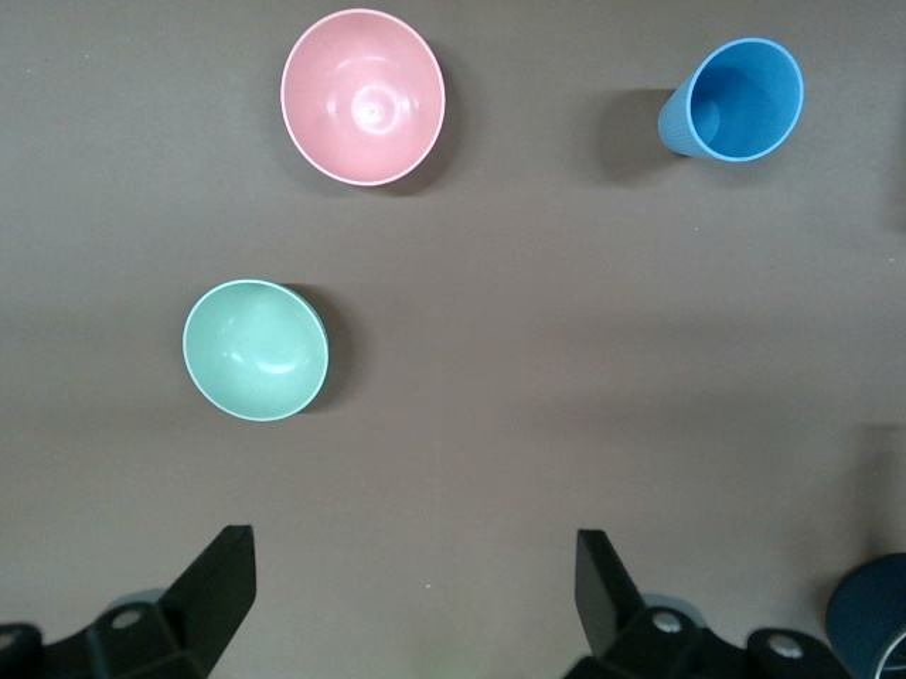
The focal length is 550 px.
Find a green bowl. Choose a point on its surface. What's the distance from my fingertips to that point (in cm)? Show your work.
Where the fingertips would meet: at (420, 541), depth ≈ 16.4 cm
Green bowl: at (252, 338), depth ≈ 54.1 cm
Ahead = object depth − fingertip depth = 54.1 − 16.4 = 37.7 cm
Right of the fingertips ≈ -19.1 cm
Down from the fingertips ≈ -6.3 cm
Total distance = √(ahead² + right² + down²) = √(37.7² + (-19.1)² + (-6.3)²) = 42.7 cm
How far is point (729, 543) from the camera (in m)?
0.59
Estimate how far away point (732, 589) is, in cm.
60.2
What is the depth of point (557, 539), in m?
0.59
